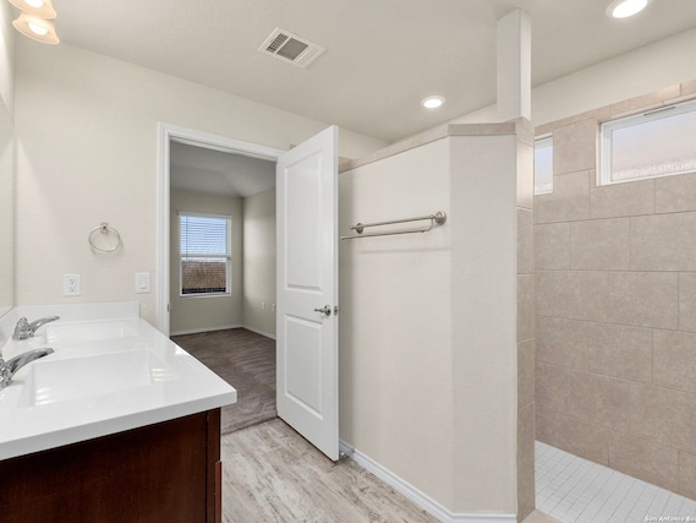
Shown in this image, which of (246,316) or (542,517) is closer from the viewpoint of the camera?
(542,517)

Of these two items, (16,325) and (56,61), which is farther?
(56,61)

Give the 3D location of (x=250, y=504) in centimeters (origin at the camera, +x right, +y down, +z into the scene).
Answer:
(-49, 121, 176)

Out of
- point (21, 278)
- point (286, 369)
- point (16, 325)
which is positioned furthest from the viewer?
point (286, 369)

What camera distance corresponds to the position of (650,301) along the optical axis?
1.88 m

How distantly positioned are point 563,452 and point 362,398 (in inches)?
54.3

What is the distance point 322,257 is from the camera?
2143mm

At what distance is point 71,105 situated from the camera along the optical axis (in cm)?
202

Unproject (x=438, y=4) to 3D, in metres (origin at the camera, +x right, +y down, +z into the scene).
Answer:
(0.44, -1.25, 1.68)

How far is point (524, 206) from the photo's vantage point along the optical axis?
5.13 ft

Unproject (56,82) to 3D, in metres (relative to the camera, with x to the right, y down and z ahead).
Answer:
(-1.62, -1.00, 1.99)

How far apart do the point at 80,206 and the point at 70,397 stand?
1354 mm

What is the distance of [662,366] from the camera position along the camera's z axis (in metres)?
1.83

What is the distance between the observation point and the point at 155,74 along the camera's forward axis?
2.29 m

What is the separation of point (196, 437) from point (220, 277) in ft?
19.0

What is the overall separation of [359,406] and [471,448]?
0.75 metres

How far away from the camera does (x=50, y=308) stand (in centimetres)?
193

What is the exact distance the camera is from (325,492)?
1.83 meters

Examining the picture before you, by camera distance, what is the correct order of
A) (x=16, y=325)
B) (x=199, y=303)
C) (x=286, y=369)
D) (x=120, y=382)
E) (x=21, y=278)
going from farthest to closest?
(x=199, y=303) → (x=286, y=369) → (x=21, y=278) → (x=16, y=325) → (x=120, y=382)

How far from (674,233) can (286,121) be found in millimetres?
2647

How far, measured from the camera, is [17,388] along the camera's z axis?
3.08ft

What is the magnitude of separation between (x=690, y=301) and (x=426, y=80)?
2.00 meters

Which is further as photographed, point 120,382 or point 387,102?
point 387,102
